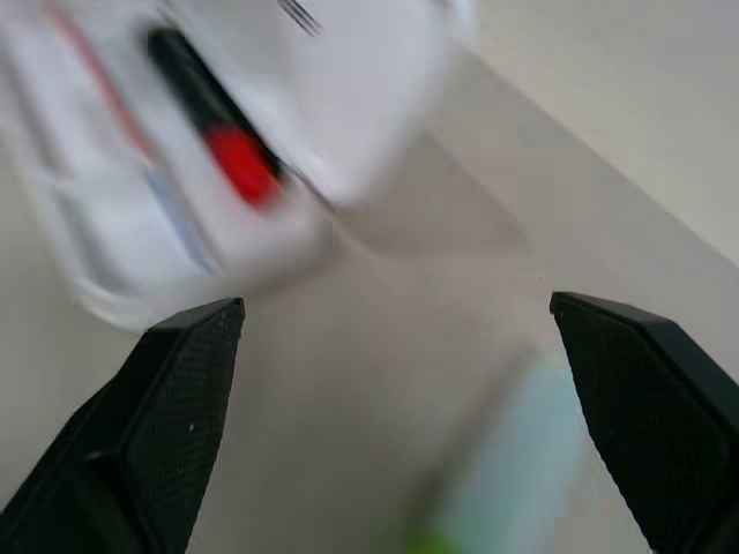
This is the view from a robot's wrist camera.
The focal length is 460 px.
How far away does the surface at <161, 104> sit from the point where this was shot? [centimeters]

20.7 centimeters or so.

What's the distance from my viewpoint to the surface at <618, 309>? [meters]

It's roughly 0.081 meters from the lens.

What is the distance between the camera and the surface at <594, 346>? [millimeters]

85 millimeters.

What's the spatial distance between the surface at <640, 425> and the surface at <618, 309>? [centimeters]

Around 2.1 centimeters, point to point.

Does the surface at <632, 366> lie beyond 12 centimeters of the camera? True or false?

false

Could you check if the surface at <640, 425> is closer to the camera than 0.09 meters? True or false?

true

